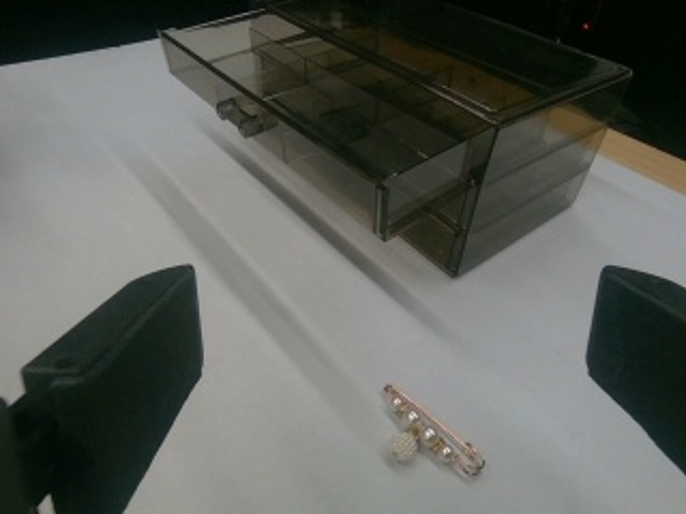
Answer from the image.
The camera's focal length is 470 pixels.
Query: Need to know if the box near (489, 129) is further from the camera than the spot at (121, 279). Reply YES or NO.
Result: NO
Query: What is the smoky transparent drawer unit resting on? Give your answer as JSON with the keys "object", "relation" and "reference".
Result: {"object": "smoky transparent drawer unit", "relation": "on", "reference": "white surface"}
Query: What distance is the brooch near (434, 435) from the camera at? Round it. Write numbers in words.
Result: twenty-one centimetres
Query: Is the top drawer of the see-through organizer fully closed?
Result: No, the top drawer is pulled open.
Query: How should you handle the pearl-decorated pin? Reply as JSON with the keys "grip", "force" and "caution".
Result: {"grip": "pinch it across its narrow metal bar", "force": "gentle", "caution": "avoid pulling on the dangling bead or bending the thin pin"}
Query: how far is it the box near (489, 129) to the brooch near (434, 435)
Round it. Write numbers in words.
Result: fourteen centimetres
